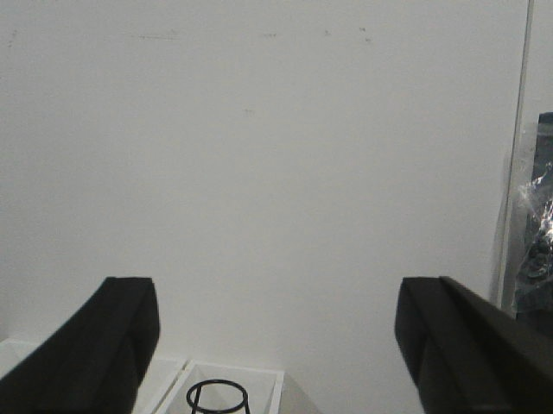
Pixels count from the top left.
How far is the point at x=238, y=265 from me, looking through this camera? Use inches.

27.2 inches.

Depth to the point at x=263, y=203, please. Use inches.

26.8 inches.

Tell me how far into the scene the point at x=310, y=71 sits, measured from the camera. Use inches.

26.0 inches.

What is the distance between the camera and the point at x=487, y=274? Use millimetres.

659 millimetres.

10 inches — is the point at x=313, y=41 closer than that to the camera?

No.

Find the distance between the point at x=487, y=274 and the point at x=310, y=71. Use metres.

0.413 metres.

